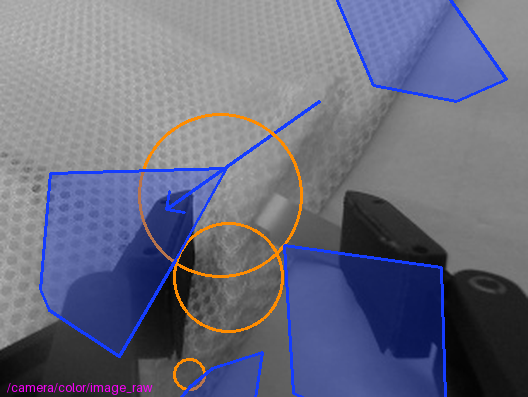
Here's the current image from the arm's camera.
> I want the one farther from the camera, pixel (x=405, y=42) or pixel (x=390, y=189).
Pixel (x=405, y=42).
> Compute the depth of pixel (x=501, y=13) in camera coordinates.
About 14.3 centimeters.
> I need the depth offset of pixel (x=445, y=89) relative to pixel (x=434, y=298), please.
About 6.4 centimeters.
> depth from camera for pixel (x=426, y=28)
About 14.5 centimeters.
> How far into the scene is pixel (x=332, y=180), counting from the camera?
About 10.8 centimeters.
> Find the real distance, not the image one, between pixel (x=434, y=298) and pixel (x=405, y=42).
About 10.8 centimeters.
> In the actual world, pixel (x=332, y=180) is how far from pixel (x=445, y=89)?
About 6.0 centimeters.
